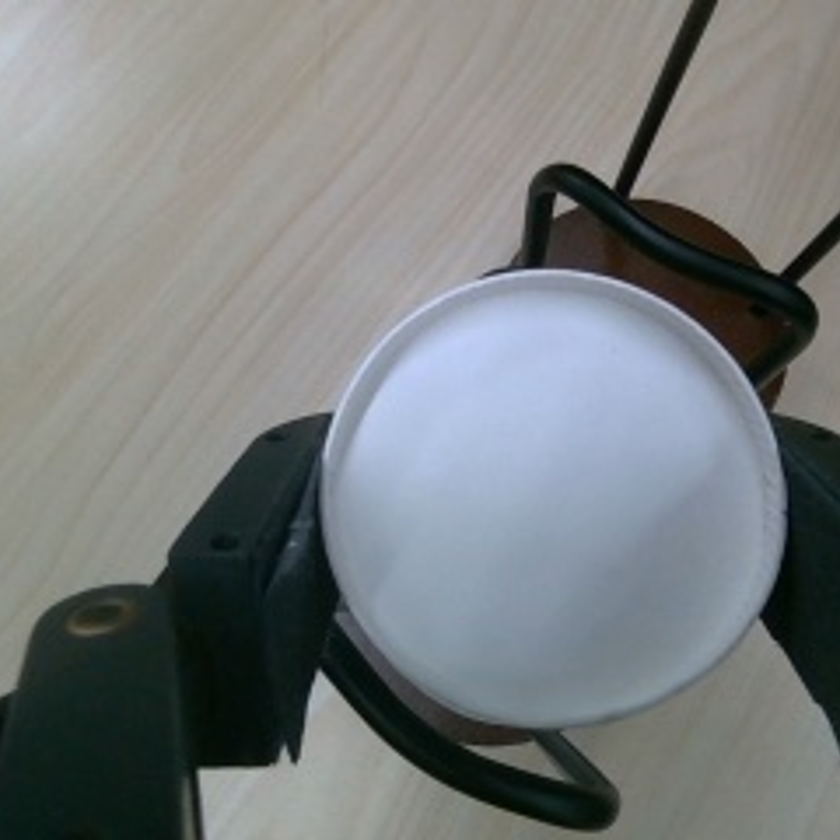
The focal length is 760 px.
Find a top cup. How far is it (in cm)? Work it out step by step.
Location: (551, 435)
Edges: (323, 498), (785, 498)
Apparent size = 785 − 323 = 462 px
Physical size ≈ 5.0 cm
Distance = focal length × physical size / apparent size = 760 × 5.0 / 462 = 8.2 cm
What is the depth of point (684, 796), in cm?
24.0
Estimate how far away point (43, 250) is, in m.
0.29
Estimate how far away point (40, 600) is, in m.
0.25
